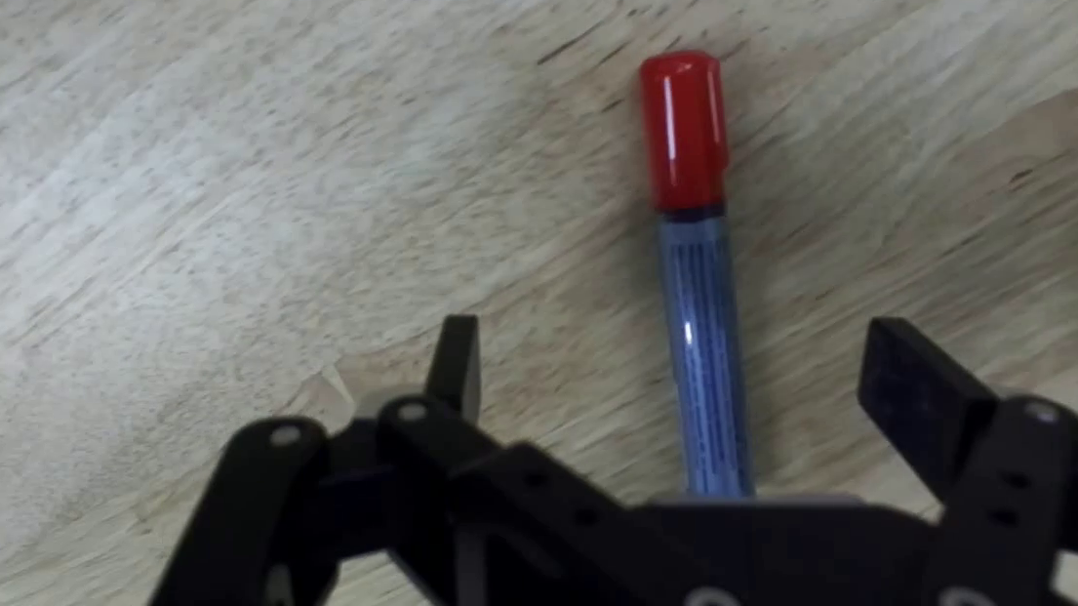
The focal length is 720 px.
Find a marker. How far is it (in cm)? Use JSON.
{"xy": [682, 97], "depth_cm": 16.6}
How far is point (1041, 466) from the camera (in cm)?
9.5
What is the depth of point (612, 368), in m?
0.204
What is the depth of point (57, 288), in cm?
20.5
